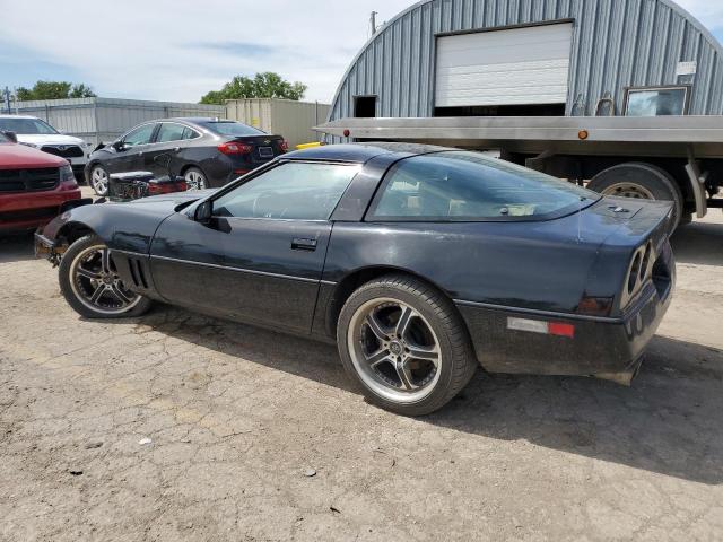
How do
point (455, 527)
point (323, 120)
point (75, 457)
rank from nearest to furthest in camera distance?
point (455, 527), point (75, 457), point (323, 120)

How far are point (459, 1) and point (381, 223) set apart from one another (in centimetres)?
1198

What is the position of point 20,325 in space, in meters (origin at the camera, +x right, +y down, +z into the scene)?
(-2.56, 0.41, 4.10)

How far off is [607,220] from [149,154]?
8407mm

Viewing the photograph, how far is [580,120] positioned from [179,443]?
5890 mm

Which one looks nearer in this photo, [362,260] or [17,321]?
[362,260]

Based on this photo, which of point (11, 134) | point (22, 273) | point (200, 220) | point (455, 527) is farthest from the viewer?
point (11, 134)

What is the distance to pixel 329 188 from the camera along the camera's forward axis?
3.16 metres

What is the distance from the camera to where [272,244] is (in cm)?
314

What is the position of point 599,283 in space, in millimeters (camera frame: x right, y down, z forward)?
(989, 54, 2268)

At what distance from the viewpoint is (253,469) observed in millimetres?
2395

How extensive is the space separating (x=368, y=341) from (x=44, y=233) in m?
3.16

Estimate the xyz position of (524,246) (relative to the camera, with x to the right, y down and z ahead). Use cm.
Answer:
(73, -11, 243)

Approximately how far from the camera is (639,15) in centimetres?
1077

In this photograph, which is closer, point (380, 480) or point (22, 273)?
point (380, 480)

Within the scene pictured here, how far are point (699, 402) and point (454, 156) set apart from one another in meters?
1.92

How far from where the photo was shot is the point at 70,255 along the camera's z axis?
4.13m

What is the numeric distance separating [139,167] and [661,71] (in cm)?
1002

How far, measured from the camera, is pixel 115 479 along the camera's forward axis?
7.63ft

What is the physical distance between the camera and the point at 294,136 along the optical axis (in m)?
29.2

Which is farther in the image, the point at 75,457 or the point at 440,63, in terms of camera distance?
the point at 440,63

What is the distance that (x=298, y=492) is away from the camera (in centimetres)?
224

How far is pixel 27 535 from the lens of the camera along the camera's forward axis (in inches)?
78.7
